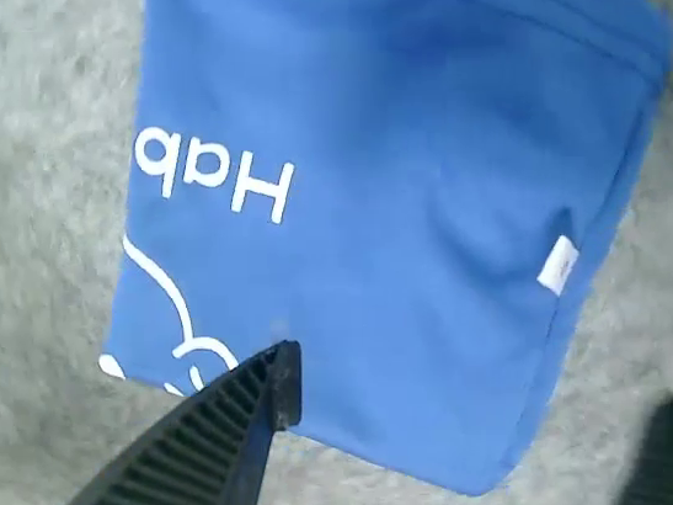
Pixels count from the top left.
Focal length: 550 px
### Estimate the camera's range to the blue shirt @ <427, 157>.
A: 9.7 centimetres
B: 18.2 centimetres
B: 18.2 centimetres

### Say the depth of the point at <426, 327>.
A: 11.9 centimetres
B: 19.7 centimetres
C: 54.3 centimetres
D: 32.7 centimetres
B: 19.7 centimetres

### Which of the two, the point at <240, 95> or the point at <20, 452>, is further from the camera?
A: the point at <240, 95>
B: the point at <20, 452>
B: the point at <20, 452>

### How much is the distance from the blue shirt @ <427, 157> to the point at <372, 423>?
A: 10.2 centimetres
B: 15.2 centimetres
A: 10.2 centimetres

